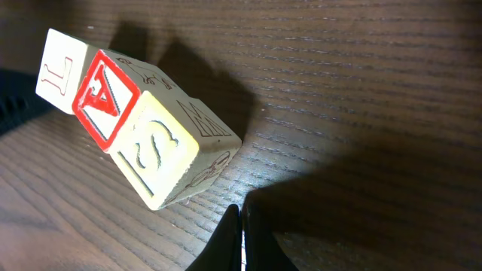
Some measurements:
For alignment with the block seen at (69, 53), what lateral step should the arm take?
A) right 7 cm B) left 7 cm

B

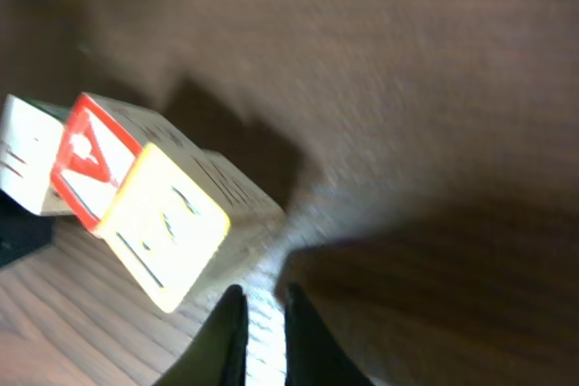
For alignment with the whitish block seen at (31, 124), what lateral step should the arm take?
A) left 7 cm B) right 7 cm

A

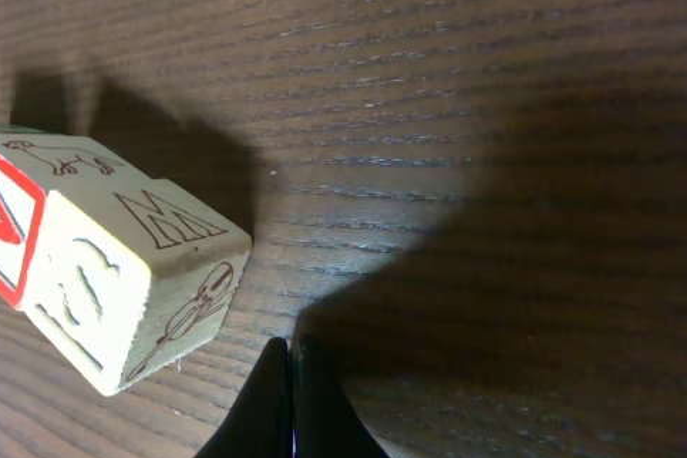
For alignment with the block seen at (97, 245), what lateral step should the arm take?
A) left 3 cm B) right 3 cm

A

